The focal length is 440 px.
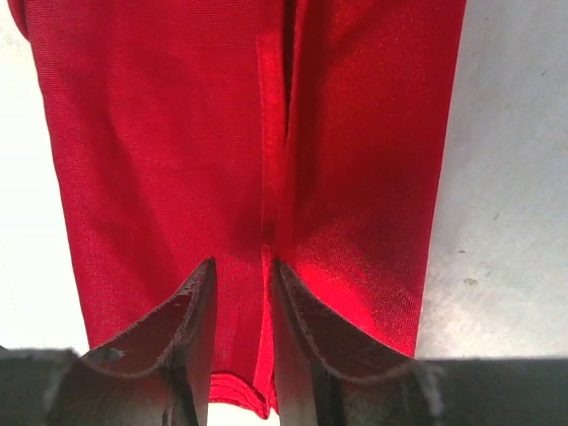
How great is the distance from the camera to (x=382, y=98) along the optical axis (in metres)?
0.13

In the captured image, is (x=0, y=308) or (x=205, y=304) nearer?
(x=205, y=304)

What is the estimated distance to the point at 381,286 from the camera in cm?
15.2

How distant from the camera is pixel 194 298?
104 mm

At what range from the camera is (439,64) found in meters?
0.13

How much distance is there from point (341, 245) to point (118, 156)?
0.09 m

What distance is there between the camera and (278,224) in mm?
151

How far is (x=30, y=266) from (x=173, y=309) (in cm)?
14.6

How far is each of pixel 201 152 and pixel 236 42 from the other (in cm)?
3.9

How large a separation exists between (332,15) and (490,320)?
112mm

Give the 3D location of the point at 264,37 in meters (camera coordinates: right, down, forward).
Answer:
(-0.006, -0.053, 0.133)

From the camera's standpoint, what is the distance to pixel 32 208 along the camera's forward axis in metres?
0.19

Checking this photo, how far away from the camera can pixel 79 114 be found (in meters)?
0.15

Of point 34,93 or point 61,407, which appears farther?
point 34,93

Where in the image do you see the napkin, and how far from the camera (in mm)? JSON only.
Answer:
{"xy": [160, 128], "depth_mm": 152}

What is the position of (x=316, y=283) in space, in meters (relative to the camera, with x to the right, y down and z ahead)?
(0.011, 0.025, 0.158)

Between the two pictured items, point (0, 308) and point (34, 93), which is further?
point (0, 308)

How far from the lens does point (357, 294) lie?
15.5 centimetres
